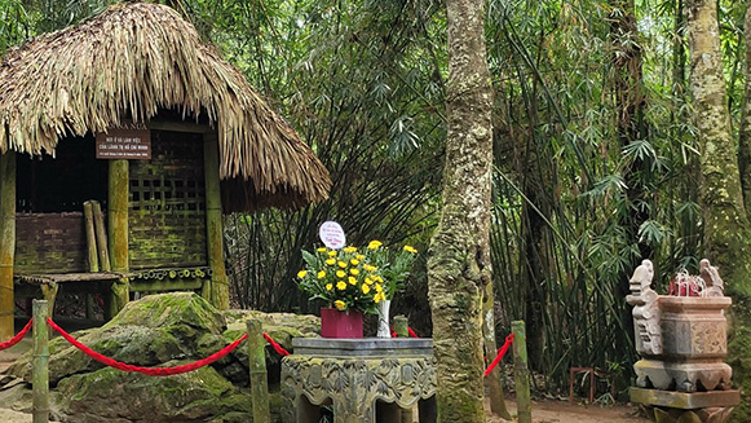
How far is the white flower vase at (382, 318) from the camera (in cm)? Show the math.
Edges: (384, 299), (384, 338)
Actual size ≈ 25.1 cm
Size in the image = 338 − 299 = 39 px
Focal length ≈ 930 px
Distance from the camera = focal length × actual size ÷ size in the image = 930 × 25.1 ÷ 39 = 598.5 cm
